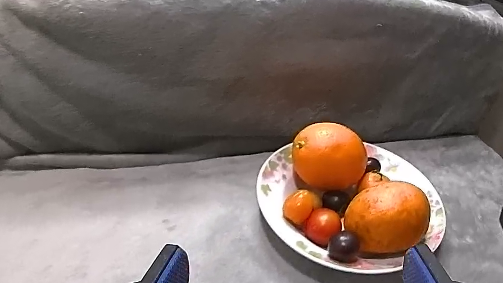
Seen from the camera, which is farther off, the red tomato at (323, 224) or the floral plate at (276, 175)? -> Of the red tomato at (323, 224) and the floral plate at (276, 175), the more remote from the camera is the floral plate.
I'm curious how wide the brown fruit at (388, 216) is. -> Width-wise, the brown fruit at (388, 216) comes in at 6.8 cm.
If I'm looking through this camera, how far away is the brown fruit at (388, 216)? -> The distance between the lens and the brown fruit at (388, 216) is 24.8 cm.
